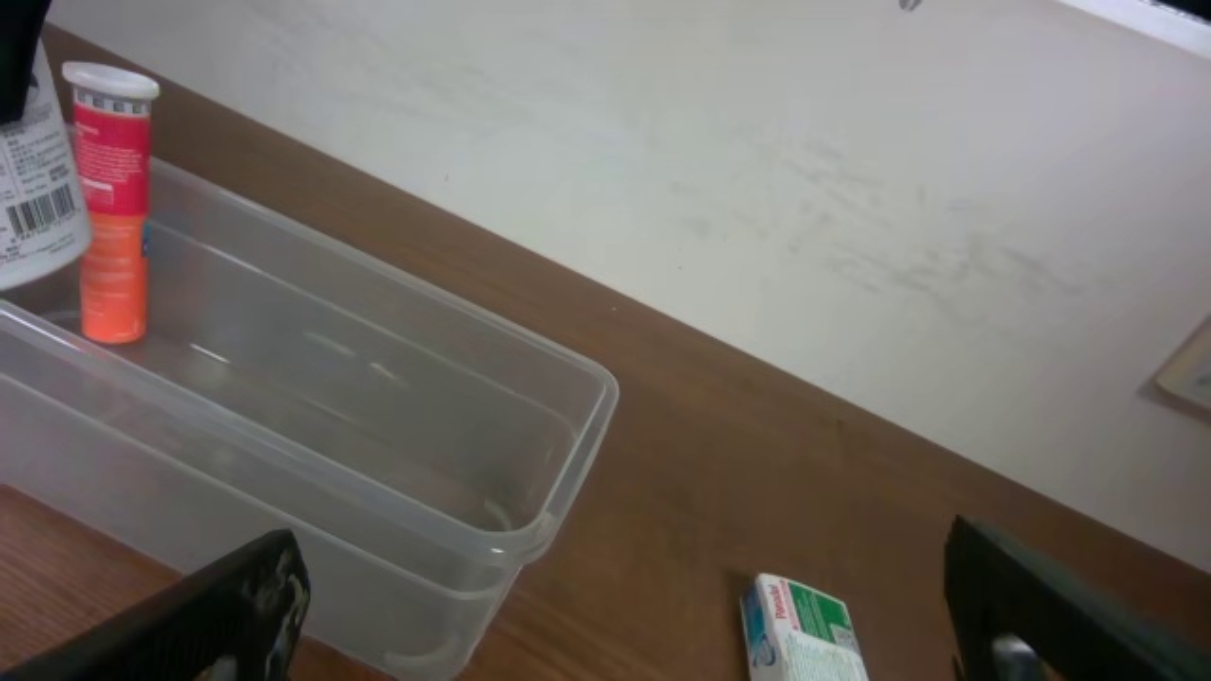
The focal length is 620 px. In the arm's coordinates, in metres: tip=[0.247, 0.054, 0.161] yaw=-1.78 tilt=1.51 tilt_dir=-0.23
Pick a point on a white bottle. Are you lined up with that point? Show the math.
White bottle: pixel (44, 214)
Going straight down, the gripper lands: below the image
Offset right in the image ≈ -0.208 m
Offset up in the image ≈ 0.165 m
Image right, in the arm's axes = (cos(yaw), sin(yaw)) = (cos(-1.78), sin(-1.78)) = (-0.208, -0.978)
Image up, in the arm's axes = (-sin(yaw), cos(yaw)) = (0.978, -0.208)
Move = offset right · image right + offset up · image up = -0.208 · (-0.208, -0.978) + 0.165 · (0.978, -0.208) = (0.205, 0.169) m
Goal = tip + move = (0.247, 0.054) + (0.205, 0.169) = (0.452, 0.223) m
Distance to move = √(0.205² + 0.169²) = 0.266 m
Lined up (within 0.02 m)? 0.266 ≥ 0.02, so no
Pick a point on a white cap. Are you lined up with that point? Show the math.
White cap: pixel (103, 78)
Going straight down, the gripper lands: below the image
Offset right in the image ≈ -0.225 m
Offset up in the image ≈ 0.223 m
Image right, in the arm's axes = (cos(yaw), sin(yaw)) = (cos(-1.78), sin(-1.78)) = (-0.208, -0.978)
Image up, in the arm's axes = (-sin(yaw), cos(yaw)) = (0.978, -0.208)
Move = offset right · image right + offset up · image up = -0.225 · (-0.208, -0.978) + 0.223 · (0.978, -0.208) = (0.265, 0.174) m
Goal = tip + move = (0.247, 0.054) + (0.265, 0.174) = (0.512, 0.228) m
Distance to move = √(0.265² + 0.174²) = 0.317 m
Lined up (within 0.02 m)? 0.317 ≥ 0.02, so no
